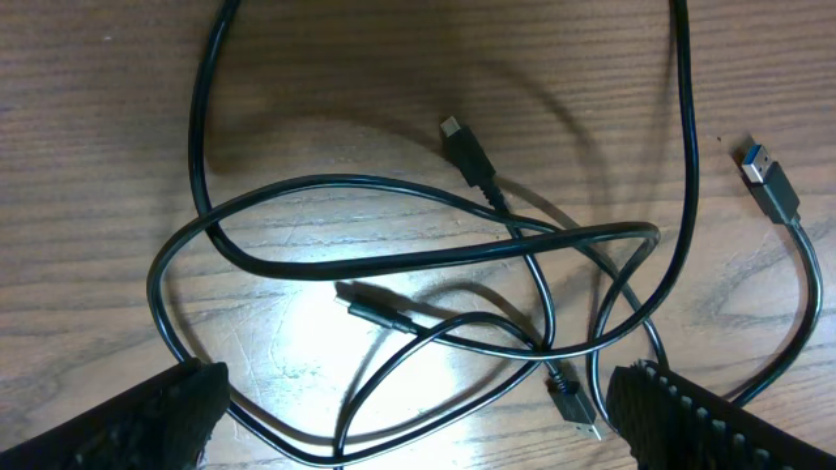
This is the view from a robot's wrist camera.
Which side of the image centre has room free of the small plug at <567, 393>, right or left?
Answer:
left
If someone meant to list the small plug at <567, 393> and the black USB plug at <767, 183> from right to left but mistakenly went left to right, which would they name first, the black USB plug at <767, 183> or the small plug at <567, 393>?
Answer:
the small plug
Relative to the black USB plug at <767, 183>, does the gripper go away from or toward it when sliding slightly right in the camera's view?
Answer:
toward
